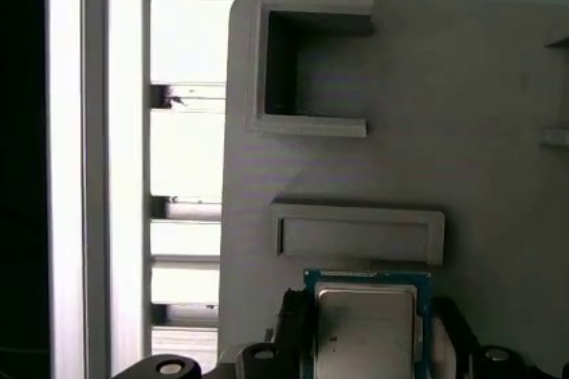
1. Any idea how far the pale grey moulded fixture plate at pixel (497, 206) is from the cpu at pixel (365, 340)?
6.5 cm.
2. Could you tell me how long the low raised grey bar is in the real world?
5.6 cm.
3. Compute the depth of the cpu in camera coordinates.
15.6 cm.
